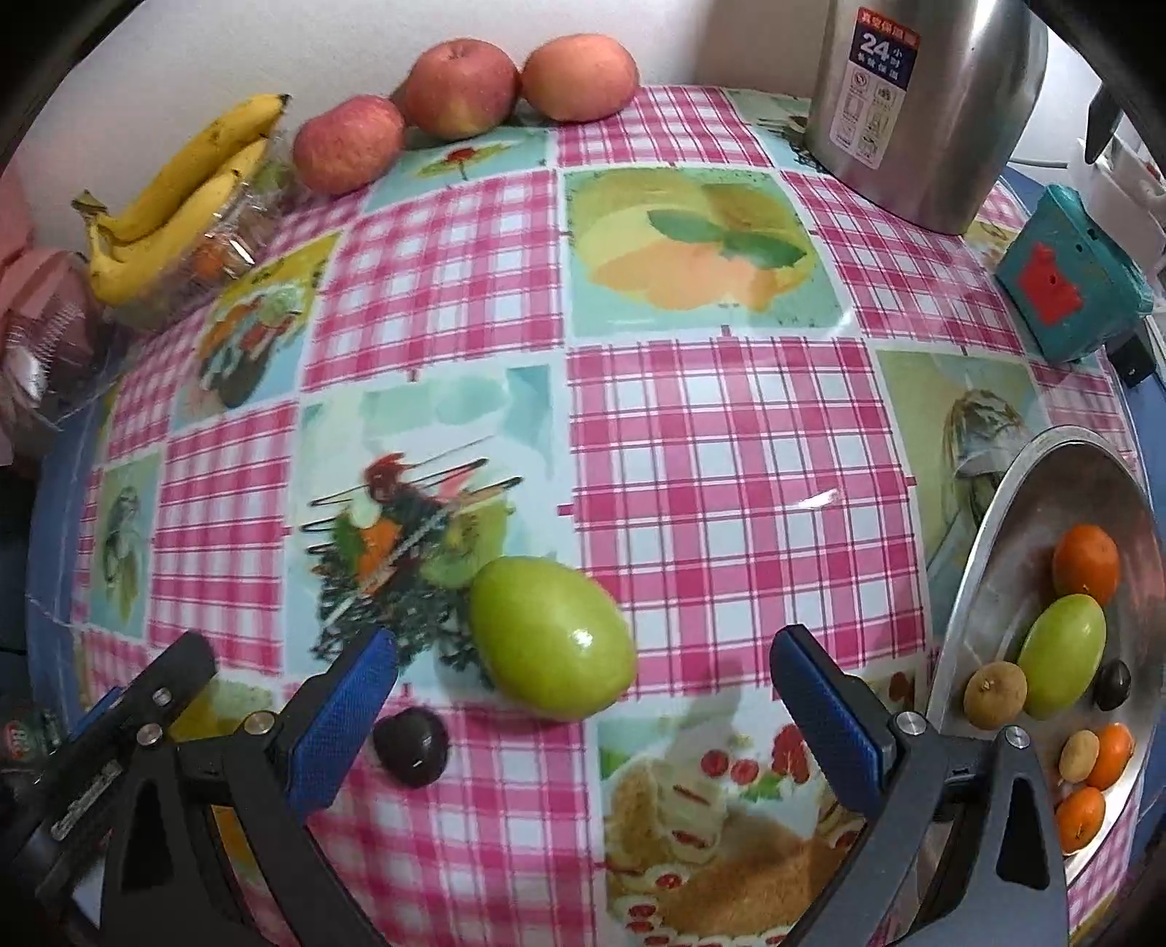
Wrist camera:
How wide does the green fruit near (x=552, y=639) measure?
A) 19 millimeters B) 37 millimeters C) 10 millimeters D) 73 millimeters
B) 37 millimeters
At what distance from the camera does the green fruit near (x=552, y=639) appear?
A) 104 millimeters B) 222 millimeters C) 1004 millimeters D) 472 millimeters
A) 104 millimeters
